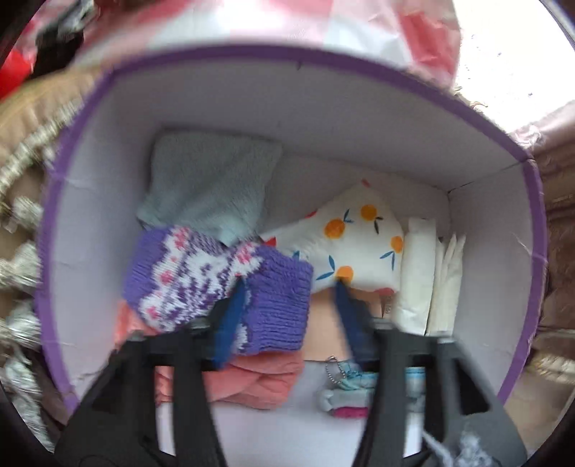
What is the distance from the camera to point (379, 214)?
16.8 cm

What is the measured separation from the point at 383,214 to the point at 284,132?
103mm

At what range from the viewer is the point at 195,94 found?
4.72 inches

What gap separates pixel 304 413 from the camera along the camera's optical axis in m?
0.146

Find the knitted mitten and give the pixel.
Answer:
(187, 273)

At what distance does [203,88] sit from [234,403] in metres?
0.243

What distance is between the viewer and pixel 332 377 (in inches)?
6.69

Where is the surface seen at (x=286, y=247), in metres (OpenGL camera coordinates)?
(-0.003, -0.017, -0.160)

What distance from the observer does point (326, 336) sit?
16.9cm

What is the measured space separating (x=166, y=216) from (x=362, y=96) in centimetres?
16.3

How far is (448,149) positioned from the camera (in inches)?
5.42

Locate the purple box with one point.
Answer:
(532, 252)

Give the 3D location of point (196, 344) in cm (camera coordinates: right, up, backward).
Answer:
(-3.3, -4.2, -6.4)

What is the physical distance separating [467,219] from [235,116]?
0.242 metres

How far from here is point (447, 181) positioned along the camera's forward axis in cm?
18.6

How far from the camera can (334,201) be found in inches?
6.88

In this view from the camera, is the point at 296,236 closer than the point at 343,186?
Yes

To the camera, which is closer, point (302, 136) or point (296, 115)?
point (296, 115)
